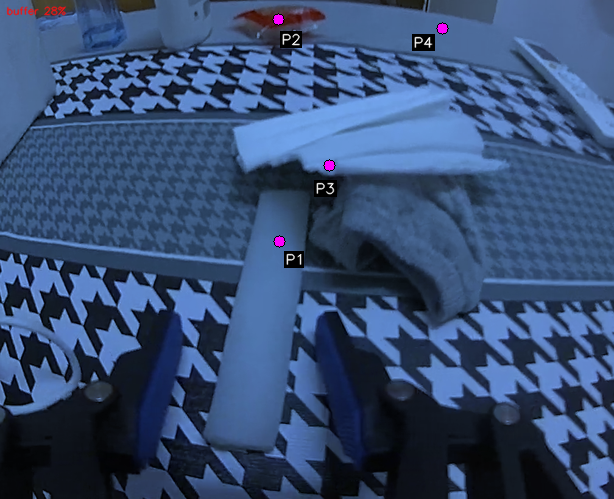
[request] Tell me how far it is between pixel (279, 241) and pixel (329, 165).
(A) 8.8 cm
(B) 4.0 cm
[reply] (B)
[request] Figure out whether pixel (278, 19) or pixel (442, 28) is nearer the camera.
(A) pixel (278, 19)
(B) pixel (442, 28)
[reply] (A)
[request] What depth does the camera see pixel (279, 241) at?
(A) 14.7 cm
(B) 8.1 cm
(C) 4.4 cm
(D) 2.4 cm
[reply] (A)
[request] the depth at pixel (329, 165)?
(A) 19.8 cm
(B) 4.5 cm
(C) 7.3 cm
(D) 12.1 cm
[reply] (D)
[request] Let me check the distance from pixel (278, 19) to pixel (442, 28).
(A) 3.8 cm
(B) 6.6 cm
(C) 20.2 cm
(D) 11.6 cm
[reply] (C)
